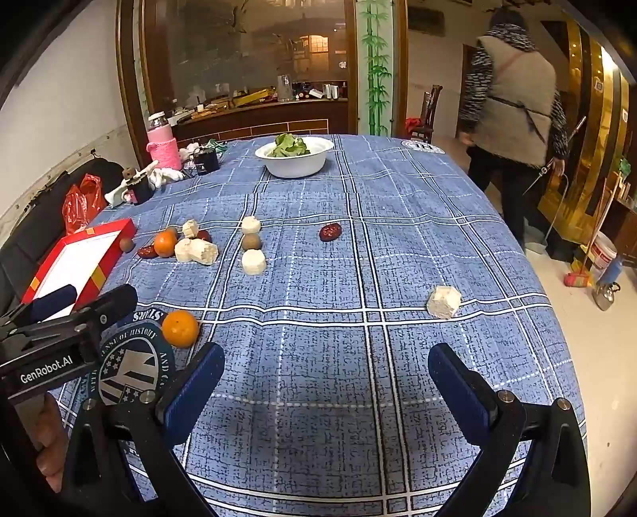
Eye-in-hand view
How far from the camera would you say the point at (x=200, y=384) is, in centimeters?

7.8 centimeters

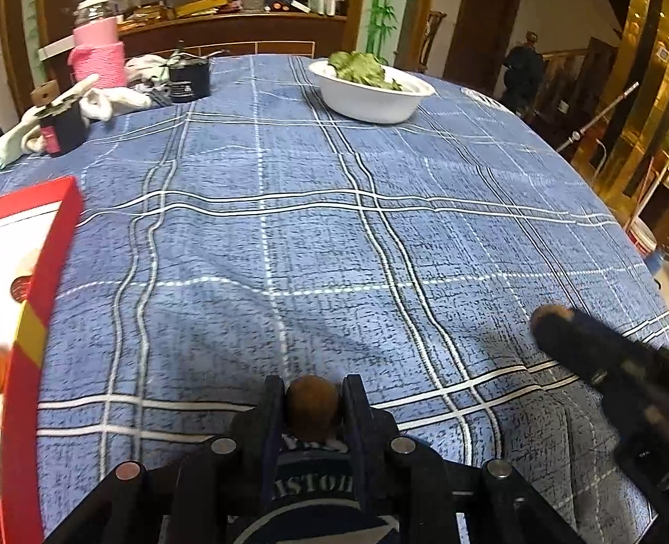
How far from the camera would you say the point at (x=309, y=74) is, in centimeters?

44.7 centimeters

